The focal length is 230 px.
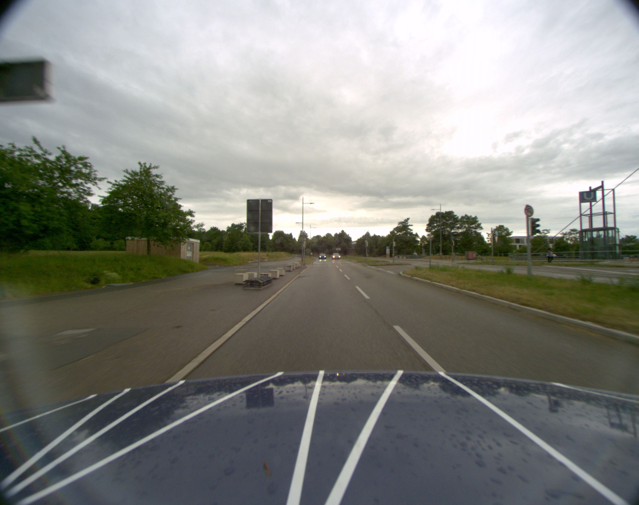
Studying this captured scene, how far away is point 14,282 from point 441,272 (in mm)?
20247

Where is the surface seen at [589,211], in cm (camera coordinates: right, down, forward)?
(4154, -631, 3523)

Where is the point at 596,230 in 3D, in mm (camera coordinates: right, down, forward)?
(39898, -3155, 32895)

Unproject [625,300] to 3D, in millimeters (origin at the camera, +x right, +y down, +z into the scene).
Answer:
(8170, 1295, 6081)

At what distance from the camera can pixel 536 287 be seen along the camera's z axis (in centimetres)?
919

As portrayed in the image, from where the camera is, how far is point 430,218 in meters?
72.1

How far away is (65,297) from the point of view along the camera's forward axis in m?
8.70

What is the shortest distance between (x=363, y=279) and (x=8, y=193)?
16905 mm

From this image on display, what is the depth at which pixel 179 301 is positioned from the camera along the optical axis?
26.0 ft

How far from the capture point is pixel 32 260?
11.2m

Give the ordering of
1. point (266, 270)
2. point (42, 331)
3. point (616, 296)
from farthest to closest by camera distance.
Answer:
1. point (266, 270)
2. point (616, 296)
3. point (42, 331)

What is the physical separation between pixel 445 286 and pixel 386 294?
2.87m

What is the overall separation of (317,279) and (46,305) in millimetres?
10913

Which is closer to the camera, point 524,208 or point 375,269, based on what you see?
point 524,208

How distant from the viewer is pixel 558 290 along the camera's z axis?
28.5ft

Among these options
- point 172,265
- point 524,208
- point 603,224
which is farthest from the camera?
point 603,224

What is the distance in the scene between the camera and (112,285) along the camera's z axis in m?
11.3

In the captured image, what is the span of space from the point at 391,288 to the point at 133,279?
13.2 m

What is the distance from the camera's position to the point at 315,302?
309 inches

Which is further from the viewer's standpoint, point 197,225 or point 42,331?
point 197,225

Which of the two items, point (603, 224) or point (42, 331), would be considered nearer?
point (42, 331)

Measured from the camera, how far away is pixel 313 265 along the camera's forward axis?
30.2 m

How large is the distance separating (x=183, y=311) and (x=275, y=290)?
171 inches
